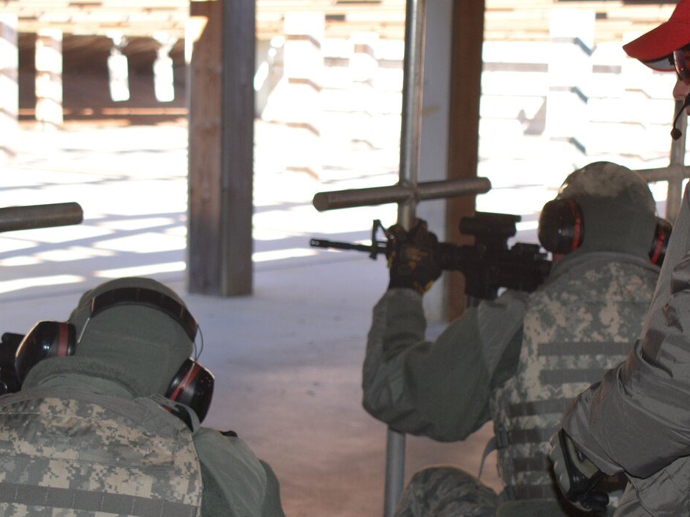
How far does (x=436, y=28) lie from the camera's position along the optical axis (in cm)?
794

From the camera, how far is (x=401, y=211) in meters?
2.76

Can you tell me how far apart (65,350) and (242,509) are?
1.16 ft

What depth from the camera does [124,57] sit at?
22627 mm

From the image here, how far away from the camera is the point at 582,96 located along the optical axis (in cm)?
1331

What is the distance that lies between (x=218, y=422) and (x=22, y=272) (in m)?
4.32

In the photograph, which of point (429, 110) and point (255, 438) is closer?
point (255, 438)

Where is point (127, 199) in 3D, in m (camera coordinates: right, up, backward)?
(-2.32, 0.63, -13.83)

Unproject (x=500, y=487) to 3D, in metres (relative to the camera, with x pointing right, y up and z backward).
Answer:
(0.63, -0.93, -5.15)

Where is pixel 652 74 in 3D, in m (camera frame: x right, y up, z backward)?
(4.96, 2.95, -20.76)

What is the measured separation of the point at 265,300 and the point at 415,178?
6.17m

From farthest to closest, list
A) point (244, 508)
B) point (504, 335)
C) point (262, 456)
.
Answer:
point (262, 456) → point (504, 335) → point (244, 508)

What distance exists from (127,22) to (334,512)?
43.0 feet

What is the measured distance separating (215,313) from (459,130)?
1926 millimetres

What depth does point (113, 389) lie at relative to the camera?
1749 millimetres

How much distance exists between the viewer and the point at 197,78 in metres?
8.66

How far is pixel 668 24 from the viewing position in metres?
1.85

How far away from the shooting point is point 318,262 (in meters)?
10.6

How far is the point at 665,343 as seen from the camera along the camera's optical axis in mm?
1497

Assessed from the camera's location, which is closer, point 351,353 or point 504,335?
point 504,335

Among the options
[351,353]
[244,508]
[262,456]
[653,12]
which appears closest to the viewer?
[244,508]

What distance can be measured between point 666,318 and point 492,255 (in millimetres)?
1838

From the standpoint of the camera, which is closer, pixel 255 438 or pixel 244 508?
pixel 244 508
